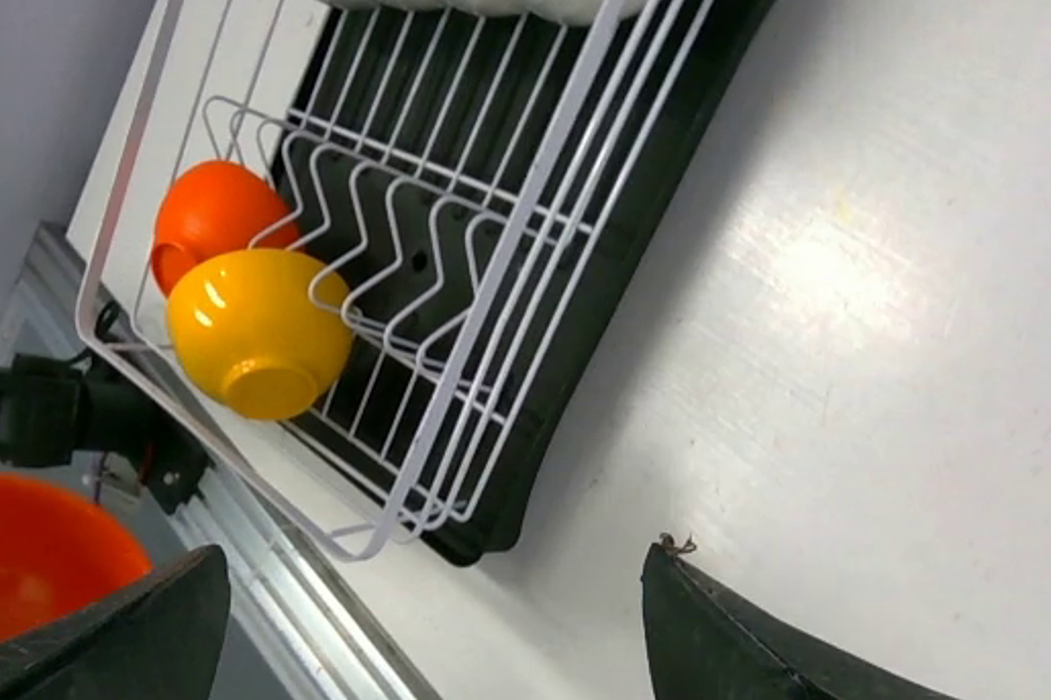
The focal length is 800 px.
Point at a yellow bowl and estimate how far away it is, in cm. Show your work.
Location: (262, 350)
Endpoints: (226, 254), (294, 414)
Apparent span = sqrt((294 - 226)^2 + (414 - 254)^2) = 174 px
Real span ≈ 9.6 cm
Distance from the camera = focal length * real span / apparent span = 800 * 9.6 / 174 = 44.1 cm
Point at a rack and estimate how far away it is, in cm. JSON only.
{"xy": [452, 154], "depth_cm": 46.7}
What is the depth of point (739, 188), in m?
0.423
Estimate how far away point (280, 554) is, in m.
0.623
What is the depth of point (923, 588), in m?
0.368
